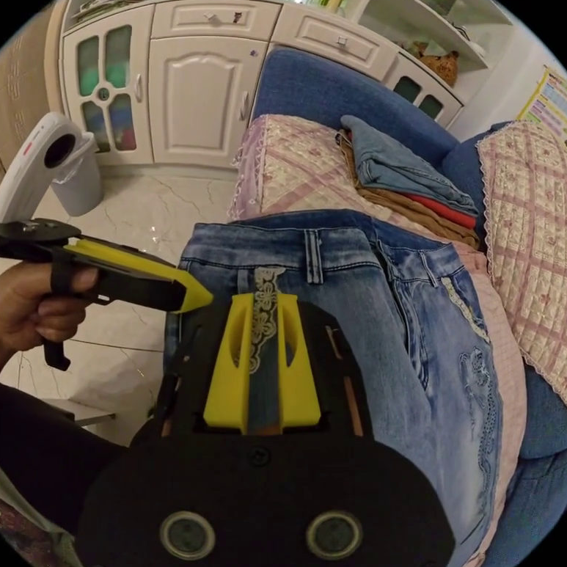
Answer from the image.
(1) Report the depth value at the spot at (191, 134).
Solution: Approximately 38.9 inches
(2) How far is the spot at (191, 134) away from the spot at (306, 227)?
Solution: Approximately 47.1 inches
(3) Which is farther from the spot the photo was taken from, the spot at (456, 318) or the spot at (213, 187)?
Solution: The spot at (213, 187)
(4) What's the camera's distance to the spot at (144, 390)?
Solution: Approximately 24.4 inches
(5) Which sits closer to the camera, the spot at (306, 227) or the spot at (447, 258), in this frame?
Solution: The spot at (306, 227)
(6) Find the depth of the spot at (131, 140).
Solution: Approximately 36.1 inches
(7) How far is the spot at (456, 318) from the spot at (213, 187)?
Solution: Approximately 55.3 inches
